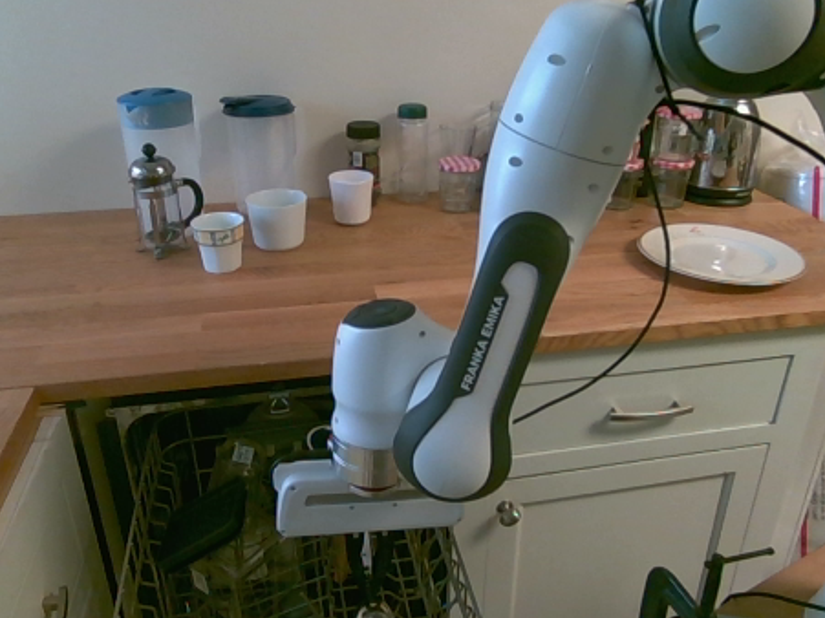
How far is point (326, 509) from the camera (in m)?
0.758
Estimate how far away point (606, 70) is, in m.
0.554
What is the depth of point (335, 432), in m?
0.722
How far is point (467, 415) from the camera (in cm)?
59.7
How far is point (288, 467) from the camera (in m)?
0.750
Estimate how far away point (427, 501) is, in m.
0.769
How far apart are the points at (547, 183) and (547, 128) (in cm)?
4.3
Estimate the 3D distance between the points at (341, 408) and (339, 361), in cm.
5.1
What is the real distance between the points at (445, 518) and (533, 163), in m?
0.402
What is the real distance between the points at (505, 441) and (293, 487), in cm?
25.1
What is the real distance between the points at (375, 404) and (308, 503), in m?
0.149
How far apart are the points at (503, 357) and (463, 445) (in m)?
0.080
